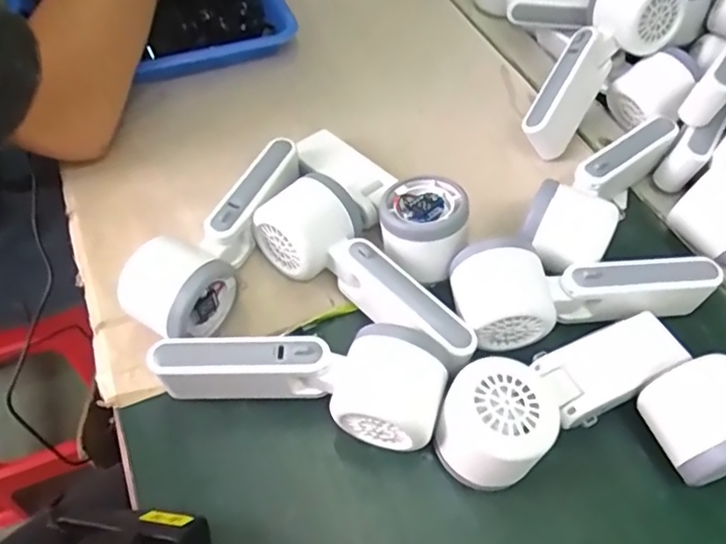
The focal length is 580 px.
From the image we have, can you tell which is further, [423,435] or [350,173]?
[350,173]

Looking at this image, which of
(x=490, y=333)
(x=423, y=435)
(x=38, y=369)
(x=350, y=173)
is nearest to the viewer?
(x=423, y=435)

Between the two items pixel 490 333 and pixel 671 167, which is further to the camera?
pixel 671 167

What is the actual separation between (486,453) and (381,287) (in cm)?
12.1

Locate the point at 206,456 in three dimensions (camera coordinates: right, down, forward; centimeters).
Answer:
(-9.1, 10.7, 33.8)

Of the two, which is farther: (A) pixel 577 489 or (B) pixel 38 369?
(B) pixel 38 369

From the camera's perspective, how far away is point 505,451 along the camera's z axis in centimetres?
29.0

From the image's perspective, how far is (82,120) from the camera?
451 mm

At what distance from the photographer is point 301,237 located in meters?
0.377

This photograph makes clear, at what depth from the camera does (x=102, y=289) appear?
1.338 ft

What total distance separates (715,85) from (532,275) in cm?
20.2

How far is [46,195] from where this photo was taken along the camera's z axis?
0.605 metres

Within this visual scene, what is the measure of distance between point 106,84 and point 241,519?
1.086ft

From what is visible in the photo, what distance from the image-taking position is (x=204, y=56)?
53.9 cm

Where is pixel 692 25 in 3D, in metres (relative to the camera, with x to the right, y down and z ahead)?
(0.285, -0.214, 0.503)

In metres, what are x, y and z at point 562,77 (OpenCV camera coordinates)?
(0.157, -0.153, 0.459)

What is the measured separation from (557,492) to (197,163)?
381 millimetres

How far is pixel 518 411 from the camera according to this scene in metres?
0.298

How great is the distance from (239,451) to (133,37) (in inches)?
12.36

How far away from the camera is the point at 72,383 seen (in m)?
1.255

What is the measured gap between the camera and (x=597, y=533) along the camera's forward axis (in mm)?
309

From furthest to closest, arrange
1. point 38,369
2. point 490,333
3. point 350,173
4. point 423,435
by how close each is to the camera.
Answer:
1. point 38,369
2. point 350,173
3. point 490,333
4. point 423,435

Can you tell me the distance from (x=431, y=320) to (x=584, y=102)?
9.76 inches
